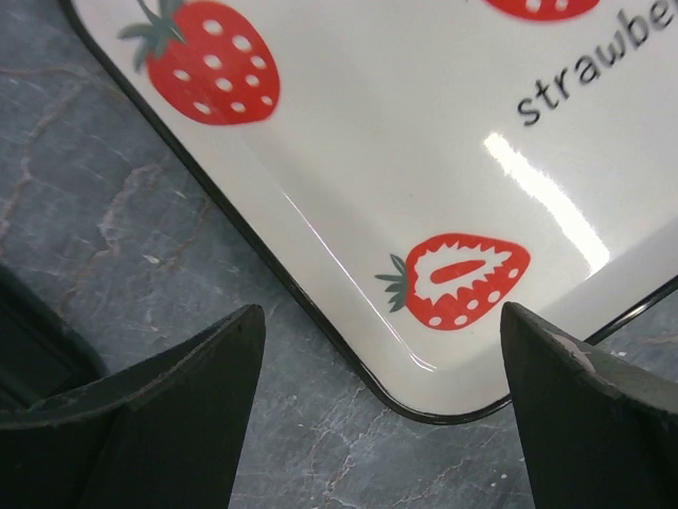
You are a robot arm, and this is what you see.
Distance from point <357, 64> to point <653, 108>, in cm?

~13 centimeters

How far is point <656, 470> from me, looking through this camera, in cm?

~6 centimeters

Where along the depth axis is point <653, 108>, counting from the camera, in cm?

~19 centimeters

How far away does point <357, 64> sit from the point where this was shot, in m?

~0.19 meters

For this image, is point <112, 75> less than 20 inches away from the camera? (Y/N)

Y

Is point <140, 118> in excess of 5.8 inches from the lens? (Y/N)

Y

